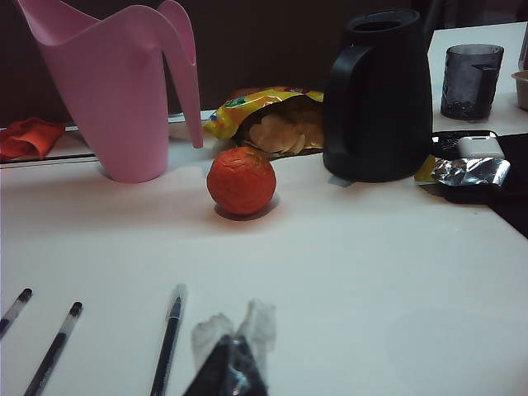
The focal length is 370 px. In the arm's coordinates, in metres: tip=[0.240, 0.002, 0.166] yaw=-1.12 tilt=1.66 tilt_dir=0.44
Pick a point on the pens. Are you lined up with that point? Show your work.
Pens: pixel (167, 341)
Spot straight below the gripper: below the picture
Offset right in the picture ≈ -0.083 m
Offset up in the picture ≈ 0.129 m
Picture right, in the arm's axes = (cos(yaw), sin(yaw)) = (cos(-1.12), sin(-1.12)) = (0.436, -0.900)
Picture up, in the arm's axes = (-sin(yaw), cos(yaw)) = (0.900, 0.436)
Move = offset right × picture right + offset up × picture up = -0.083 × (0.436, -0.900) + 0.129 × (0.900, 0.436) = (0.080, 0.131) m
Goal = tip + move = (0.240, 0.002) + (0.080, 0.131) = (0.320, 0.133) m
Distance to move = √(0.080² + 0.131²) = 0.153 m
Lined up (within 0.02 m)? 0.153 ≥ 0.02, so no
